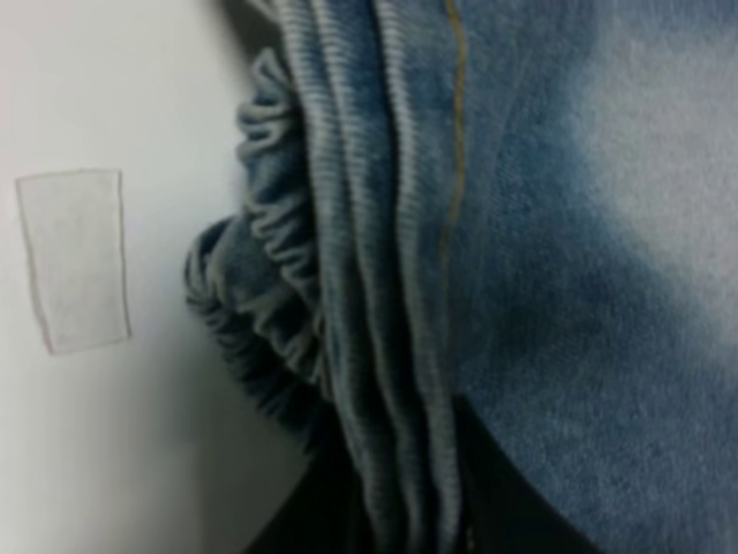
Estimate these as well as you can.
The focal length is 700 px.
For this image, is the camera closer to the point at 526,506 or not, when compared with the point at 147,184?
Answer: Yes.
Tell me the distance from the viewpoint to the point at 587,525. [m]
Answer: ~0.145 meters.
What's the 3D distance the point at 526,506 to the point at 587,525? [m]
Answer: ~0.067 meters.
